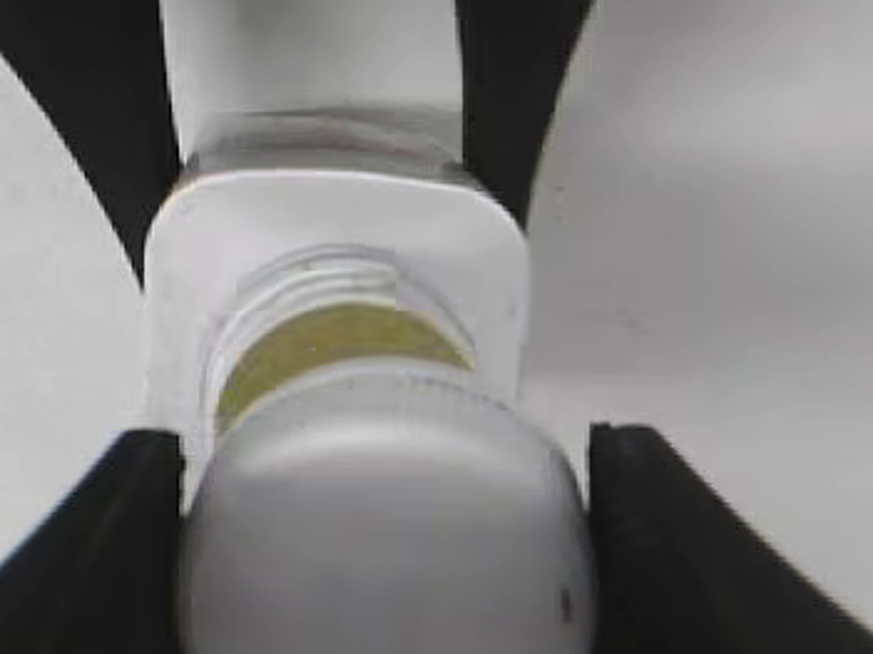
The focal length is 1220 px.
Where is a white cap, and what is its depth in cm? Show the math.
Pixel: (386, 570)
Edges: (182, 573), (590, 573)
Size in pixels = 590 − 182 = 408 px
Physical size ≈ 3.7 cm
Distance from the camera = focal length × physical size ÷ size in pixels = 1220 × 3.7 ÷ 408 = 11.1 cm
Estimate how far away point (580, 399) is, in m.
0.28
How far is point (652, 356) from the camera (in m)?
0.28
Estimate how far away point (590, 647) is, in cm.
11.1
